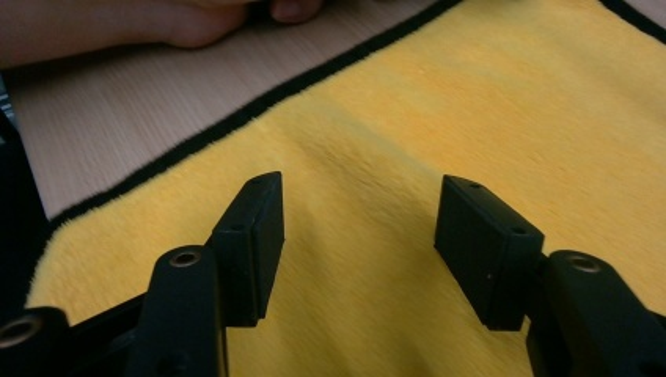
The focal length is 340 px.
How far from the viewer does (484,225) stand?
0.077m

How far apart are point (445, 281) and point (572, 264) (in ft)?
0.141

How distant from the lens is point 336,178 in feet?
0.438

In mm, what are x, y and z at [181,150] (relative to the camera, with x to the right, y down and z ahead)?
(-63, -16, 142)

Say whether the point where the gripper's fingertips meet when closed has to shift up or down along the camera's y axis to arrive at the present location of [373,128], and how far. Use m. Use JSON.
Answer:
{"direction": "up", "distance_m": 0.032}

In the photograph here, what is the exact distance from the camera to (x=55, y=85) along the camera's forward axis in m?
0.156

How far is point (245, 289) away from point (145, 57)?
0.491 feet

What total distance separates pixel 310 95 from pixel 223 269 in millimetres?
104

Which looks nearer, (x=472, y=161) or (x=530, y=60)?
(x=472, y=161)

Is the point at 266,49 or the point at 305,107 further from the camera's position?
the point at 266,49

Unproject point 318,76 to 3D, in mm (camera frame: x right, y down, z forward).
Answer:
(-7, -53, 162)

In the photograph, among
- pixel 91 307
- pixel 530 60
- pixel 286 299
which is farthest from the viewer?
pixel 530 60

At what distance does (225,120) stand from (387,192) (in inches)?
3.03

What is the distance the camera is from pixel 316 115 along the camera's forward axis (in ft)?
0.484

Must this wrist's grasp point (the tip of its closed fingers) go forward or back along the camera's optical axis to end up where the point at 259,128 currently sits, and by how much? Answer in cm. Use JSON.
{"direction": "forward", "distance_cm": 3.3}

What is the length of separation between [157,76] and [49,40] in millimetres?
41

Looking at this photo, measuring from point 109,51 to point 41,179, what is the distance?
75 millimetres

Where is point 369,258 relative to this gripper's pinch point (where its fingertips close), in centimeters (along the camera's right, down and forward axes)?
(0.4, 1.8, 0.7)

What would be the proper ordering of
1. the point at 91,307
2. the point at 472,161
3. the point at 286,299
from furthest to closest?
the point at 472,161 > the point at 286,299 > the point at 91,307

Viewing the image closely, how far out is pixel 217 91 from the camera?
158 mm

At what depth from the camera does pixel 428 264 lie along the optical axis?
11.3cm

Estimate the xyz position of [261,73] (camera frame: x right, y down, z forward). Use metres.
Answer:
(-0.034, -0.056, 0.165)

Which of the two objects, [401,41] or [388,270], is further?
[401,41]

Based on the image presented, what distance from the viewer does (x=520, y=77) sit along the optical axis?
164 mm

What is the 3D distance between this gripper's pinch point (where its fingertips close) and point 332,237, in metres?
0.018

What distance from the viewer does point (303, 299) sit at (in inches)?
4.46

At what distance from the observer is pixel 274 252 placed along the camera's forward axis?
0.285ft
